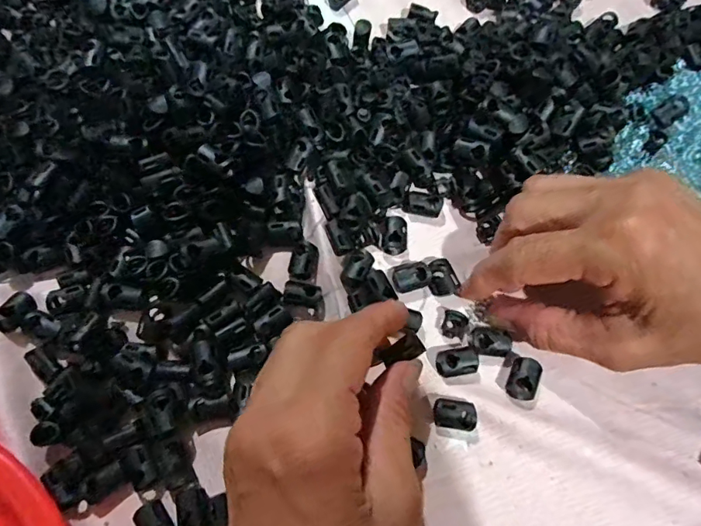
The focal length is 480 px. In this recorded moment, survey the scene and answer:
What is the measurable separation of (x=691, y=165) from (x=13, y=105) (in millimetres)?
394

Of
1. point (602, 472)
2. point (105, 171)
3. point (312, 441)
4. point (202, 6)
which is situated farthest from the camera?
point (202, 6)

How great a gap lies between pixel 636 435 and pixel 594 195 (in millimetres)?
122

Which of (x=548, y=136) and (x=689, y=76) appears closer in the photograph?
(x=548, y=136)

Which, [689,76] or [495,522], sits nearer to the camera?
[495,522]

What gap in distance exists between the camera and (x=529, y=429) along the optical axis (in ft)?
0.789

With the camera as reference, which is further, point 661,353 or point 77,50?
point 77,50

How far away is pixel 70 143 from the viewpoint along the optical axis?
10.26 inches

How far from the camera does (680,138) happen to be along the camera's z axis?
29.8 cm

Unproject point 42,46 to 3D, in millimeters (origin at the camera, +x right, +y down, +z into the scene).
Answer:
(-185, -130, 276)

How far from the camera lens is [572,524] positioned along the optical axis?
229 millimetres

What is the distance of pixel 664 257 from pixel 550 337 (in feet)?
0.199

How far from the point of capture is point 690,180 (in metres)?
0.289

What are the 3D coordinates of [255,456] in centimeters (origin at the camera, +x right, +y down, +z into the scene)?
(-3.2, 6.5, 15.8)

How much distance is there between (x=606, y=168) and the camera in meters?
0.288

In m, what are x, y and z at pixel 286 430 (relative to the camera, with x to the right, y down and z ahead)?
(-0.022, 0.056, 0.158)

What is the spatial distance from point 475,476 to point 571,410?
60 millimetres

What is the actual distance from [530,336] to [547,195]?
0.070 m

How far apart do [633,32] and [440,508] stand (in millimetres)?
315

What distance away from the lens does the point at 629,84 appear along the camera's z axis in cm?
30.6

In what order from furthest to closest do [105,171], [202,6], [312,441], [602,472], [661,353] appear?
[202,6], [105,171], [602,472], [661,353], [312,441]

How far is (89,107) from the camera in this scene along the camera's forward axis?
268 mm

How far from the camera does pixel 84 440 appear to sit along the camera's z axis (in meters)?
0.222
